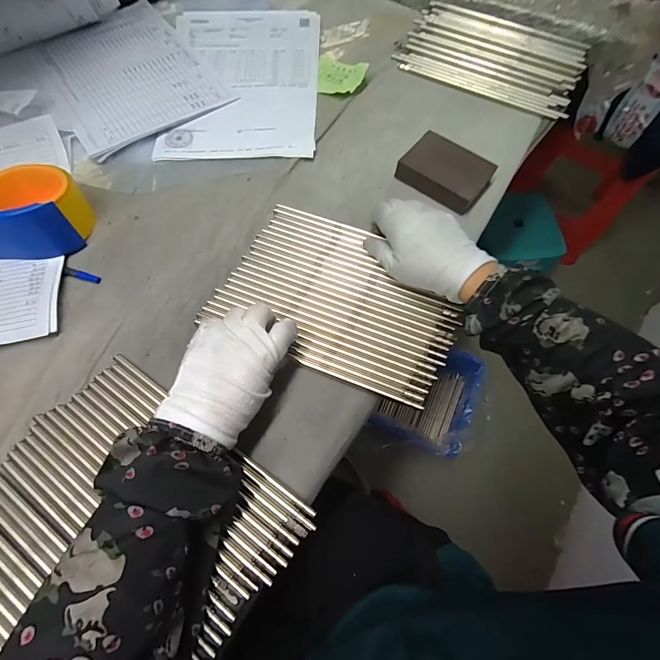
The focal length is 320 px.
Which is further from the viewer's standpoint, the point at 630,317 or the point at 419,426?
the point at 630,317

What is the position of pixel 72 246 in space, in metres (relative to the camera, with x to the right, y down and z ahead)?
(-0.284, -0.092, 0.358)

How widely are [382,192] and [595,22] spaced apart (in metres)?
0.440

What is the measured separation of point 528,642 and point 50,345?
44.8 cm

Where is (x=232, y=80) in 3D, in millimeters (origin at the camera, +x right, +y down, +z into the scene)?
(-143, -365, 476)

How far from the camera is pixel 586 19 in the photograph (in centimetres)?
48.1

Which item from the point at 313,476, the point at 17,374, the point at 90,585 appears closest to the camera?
the point at 90,585

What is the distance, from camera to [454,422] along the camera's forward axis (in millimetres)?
973

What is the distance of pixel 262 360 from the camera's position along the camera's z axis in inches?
10.00

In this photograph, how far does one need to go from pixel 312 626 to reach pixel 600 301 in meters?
1.486

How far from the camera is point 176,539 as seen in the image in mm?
201

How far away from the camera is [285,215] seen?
15.03 inches

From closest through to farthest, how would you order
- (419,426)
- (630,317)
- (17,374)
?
(17,374), (419,426), (630,317)

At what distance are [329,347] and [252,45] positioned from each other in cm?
50.7

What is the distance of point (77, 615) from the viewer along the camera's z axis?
16.3cm

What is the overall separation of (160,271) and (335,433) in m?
0.254

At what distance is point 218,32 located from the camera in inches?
20.18

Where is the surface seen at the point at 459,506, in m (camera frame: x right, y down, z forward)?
(0.376, 0.515, 0.940)

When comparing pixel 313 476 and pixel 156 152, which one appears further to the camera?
pixel 156 152

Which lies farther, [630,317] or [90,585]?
[630,317]

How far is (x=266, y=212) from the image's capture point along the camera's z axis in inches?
15.05

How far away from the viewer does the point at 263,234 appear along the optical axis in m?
0.371

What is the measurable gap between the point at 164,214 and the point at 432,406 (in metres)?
0.935
